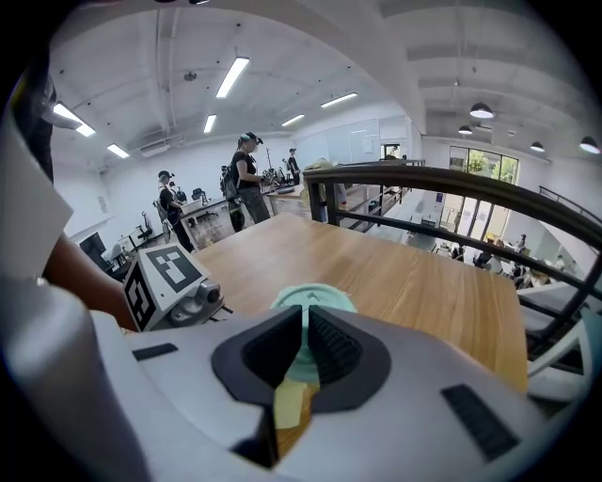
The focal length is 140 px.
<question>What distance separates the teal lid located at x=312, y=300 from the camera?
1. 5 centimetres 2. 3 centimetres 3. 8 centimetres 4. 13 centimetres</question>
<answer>4</answer>
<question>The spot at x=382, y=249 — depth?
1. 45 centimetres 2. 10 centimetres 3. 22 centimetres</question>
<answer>1</answer>
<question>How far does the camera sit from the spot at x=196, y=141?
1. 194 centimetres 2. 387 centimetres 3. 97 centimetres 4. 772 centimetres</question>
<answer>2</answer>
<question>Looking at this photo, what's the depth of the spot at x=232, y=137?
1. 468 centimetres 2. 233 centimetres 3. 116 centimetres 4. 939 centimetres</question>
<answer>1</answer>
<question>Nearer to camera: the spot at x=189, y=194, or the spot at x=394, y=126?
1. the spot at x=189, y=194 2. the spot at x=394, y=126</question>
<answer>2</answer>
